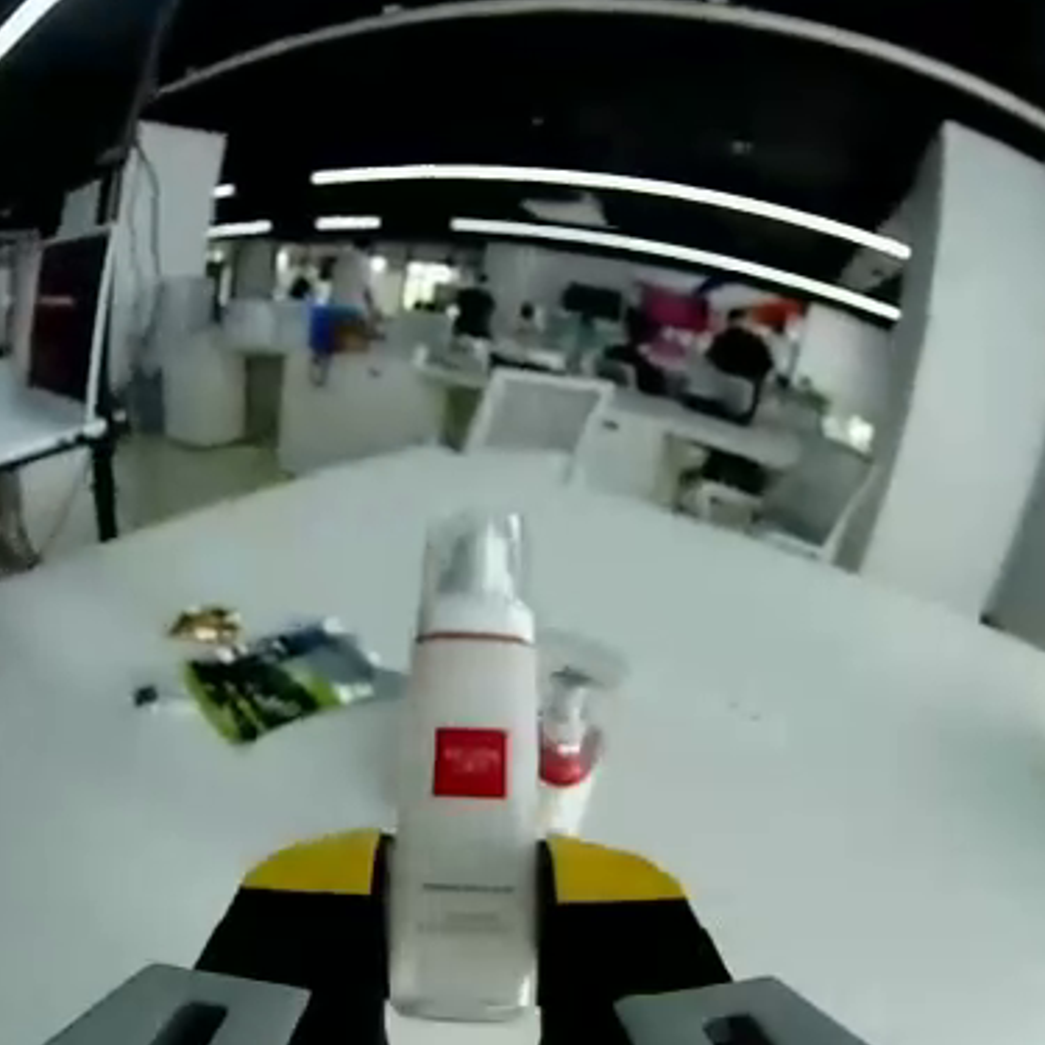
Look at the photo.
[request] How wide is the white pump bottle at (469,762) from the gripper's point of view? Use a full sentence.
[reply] A gripper closing on the white pump bottle at (469,762) needs an opening of about 2.6 cm.
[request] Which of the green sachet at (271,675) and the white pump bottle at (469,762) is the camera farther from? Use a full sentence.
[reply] Measured from the camera, the farther of the green sachet at (271,675) and the white pump bottle at (469,762) is the green sachet.
